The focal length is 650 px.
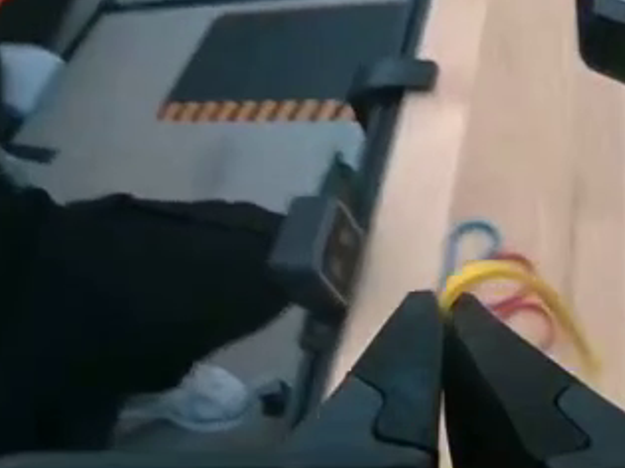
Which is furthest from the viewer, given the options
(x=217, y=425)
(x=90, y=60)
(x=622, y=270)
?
(x=90, y=60)

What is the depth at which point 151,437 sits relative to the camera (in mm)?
1093

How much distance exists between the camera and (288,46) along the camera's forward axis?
6.293ft

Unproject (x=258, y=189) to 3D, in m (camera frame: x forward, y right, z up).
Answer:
(1.624, -0.129, 0.113)

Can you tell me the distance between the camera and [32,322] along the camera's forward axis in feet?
2.285

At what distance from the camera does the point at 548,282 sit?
31.2 cm

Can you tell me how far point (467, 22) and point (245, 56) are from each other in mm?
1601

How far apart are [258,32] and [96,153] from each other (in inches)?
24.07

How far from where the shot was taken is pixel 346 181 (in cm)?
36.3

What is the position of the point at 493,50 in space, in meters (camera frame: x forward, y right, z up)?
(0.420, 0.123, 0.125)

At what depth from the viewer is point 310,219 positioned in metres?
0.321

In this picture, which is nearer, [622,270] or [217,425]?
[622,270]

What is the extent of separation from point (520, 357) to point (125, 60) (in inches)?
90.34

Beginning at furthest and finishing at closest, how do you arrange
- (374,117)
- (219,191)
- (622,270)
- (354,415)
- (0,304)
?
(219,191)
(0,304)
(374,117)
(622,270)
(354,415)

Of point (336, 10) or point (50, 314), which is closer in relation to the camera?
point (50, 314)

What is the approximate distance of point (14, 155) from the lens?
208.8 centimetres

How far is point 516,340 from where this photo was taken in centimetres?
8.4

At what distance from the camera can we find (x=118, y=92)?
6.891 ft

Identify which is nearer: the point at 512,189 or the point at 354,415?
the point at 354,415

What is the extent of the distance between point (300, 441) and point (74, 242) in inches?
28.71

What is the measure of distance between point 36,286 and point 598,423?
0.724 metres

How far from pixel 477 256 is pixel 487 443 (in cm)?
26.7

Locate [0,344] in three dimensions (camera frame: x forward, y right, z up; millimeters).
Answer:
(671, -303, -107)
